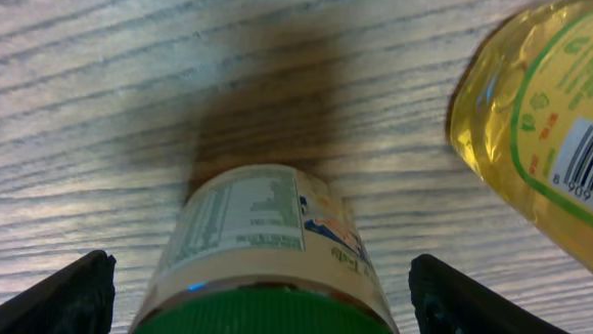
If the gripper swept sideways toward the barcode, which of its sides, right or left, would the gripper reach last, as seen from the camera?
Right
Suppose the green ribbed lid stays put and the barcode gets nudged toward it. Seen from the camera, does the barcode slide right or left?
Left
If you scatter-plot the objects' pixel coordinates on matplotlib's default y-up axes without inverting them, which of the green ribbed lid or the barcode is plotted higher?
The green ribbed lid
